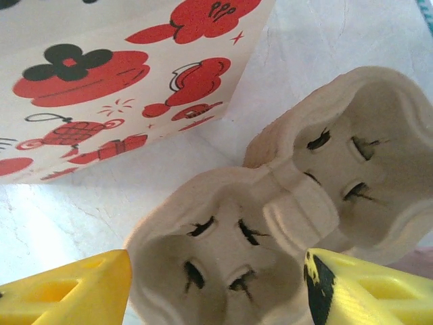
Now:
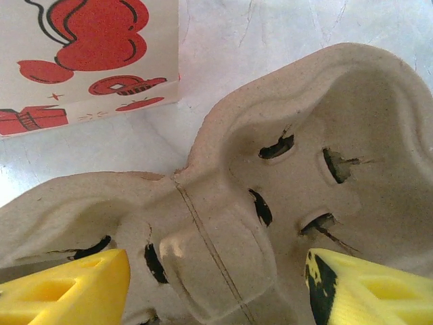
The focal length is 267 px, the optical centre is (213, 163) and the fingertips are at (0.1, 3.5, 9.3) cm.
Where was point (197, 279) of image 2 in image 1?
[291, 225]
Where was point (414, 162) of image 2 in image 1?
[418, 137]
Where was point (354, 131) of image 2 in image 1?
[372, 121]
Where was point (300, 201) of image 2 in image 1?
[341, 176]
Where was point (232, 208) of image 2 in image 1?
[305, 179]
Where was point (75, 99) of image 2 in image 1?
[159, 126]
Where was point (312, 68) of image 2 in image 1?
[342, 86]
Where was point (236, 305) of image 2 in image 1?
[317, 239]
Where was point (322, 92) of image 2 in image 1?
[350, 100]
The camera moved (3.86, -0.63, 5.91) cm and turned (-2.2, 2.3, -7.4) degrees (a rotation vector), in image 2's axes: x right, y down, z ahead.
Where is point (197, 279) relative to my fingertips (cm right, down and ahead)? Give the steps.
Match in image 1: (291, 225)
Lens distortion: small
Corrected for the turn = (291, 225) rotated by (2.2, -2.3, 7.4) degrees = (271, 222)
Shift in x = 271 − 197 = 74 px
Pixels from centre = 271 − 213 = 58 px
Depth = (focal length × move right − pixels from centre × move ahead) / shift = (267 × 3.86 − 58 × 5.91) / 74 = (1030.62 − 342.78) / 74 = 687.84 / 74 = 9.3 cm
Right of the camera = (x − centre x) × depth / focal length = (197 − 213) × 9.3 / 267 = -0.6 cm
Down from the camera = (y − centre y) × depth / focal length = (279 − 163) × 9.3 / 267 = 4.0 cm
Offset = (right, down, depth) − fingertips = (-0.6, 4.0, 9.3) − (0.1, 3.5, 9.3) = (-0.7, 0.5, 0.0) cm
Would closing now pinch that exact spot? yes
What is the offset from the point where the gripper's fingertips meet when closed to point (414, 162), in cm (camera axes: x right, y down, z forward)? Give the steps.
Match in image 1: (418, 137)
Lens distortion: small, but the point shifts too little to triangulate reliably
Depth ≈ 11.2 cm
Right of the camera ≈ 8.6 cm
Down from the camera ≈ 0.0 cm
Offset = (right, down, depth) − fingertips = (8.6, 0.0, 11.2) − (0.1, 3.5, 9.3) = (8.5, -3.5, 1.9) cm
Would closing now pinch that exact spot? no
